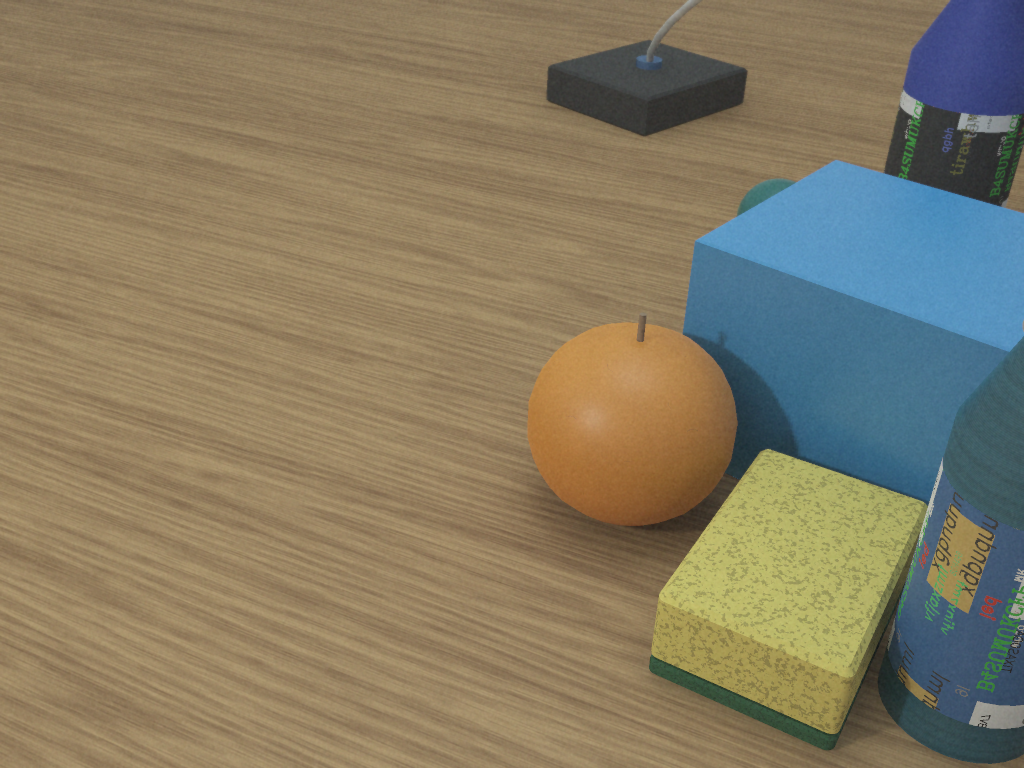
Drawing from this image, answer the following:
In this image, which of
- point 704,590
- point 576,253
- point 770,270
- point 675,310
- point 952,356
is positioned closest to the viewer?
point 704,590

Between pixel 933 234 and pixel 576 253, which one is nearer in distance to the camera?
pixel 933 234

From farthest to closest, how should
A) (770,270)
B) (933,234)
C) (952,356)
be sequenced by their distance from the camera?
(933,234), (770,270), (952,356)

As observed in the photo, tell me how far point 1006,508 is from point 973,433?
2.0cm

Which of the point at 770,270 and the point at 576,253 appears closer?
the point at 770,270

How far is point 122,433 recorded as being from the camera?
17.51 inches

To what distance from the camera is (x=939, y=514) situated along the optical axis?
0.988 feet

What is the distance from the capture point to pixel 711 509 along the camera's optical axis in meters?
0.417

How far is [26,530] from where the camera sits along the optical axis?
39.4 centimetres

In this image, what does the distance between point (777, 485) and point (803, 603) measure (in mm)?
57

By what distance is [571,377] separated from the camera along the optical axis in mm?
378

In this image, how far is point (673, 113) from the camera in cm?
76.1

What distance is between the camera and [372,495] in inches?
16.42

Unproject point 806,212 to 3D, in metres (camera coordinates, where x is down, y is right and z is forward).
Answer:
(-0.065, 0.112, 0.424)

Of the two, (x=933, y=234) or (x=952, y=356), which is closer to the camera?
(x=952, y=356)

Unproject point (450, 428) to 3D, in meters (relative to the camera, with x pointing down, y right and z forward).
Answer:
(0.018, -0.025, 0.456)

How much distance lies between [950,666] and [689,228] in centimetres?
36.1

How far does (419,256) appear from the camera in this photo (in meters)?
0.588

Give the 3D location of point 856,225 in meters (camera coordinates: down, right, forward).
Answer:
(-0.059, 0.128, 0.415)

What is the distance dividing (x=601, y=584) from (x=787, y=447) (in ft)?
0.292

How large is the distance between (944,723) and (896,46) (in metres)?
0.780

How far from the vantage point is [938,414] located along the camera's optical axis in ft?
1.198

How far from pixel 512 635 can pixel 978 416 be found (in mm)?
158
